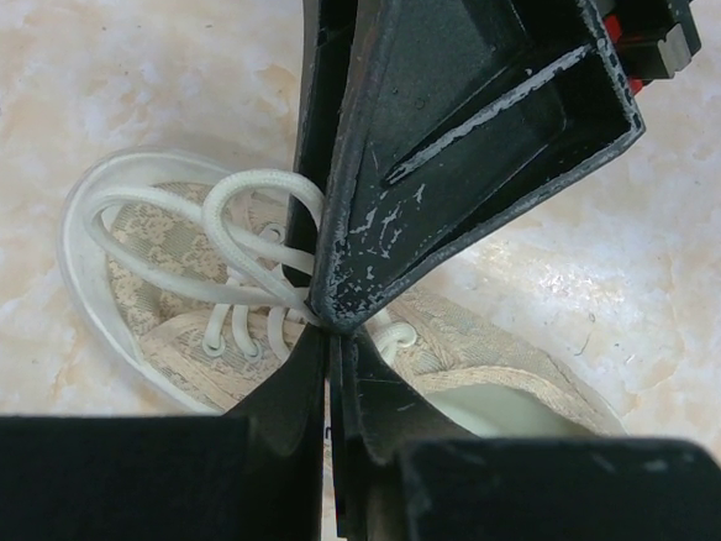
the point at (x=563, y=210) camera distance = 259 mm
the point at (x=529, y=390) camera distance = 171 mm
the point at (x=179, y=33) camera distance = 267 mm
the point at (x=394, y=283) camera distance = 127 mm
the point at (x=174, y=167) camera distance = 203 mm
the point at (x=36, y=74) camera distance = 260 mm
